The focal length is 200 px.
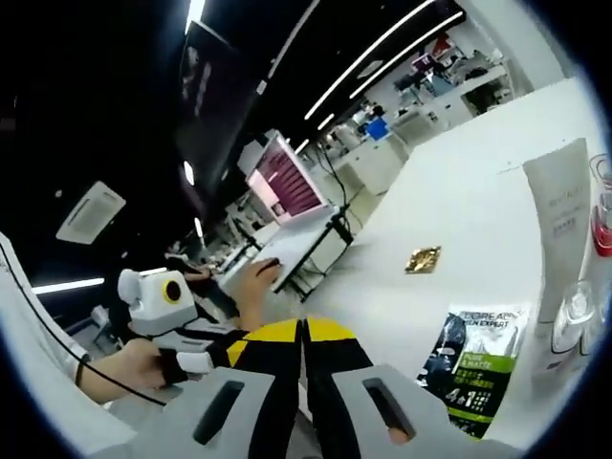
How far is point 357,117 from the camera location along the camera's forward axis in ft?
15.81

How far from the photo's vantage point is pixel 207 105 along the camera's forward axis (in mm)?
440

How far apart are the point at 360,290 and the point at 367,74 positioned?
18.955 ft

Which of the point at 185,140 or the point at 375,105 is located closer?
the point at 185,140

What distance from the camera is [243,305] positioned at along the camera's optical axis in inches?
15.61

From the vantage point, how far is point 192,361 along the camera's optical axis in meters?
0.13

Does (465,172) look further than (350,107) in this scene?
No

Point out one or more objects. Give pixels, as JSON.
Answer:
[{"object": "white tube", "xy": [560, 225]}]

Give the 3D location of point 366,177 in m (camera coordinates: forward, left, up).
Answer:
(2.797, -0.941, 0.782)

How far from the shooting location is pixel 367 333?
11.42 inches

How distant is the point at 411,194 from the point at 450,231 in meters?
0.28

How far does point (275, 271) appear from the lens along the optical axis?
0.45 metres

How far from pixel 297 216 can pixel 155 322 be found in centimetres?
53.5

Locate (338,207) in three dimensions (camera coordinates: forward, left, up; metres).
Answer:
(0.506, -0.093, 0.058)

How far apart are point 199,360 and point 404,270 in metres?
0.36

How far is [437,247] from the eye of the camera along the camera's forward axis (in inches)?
12.62

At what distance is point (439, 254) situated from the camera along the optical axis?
0.30m

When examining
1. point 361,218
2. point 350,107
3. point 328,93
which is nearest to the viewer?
point 361,218
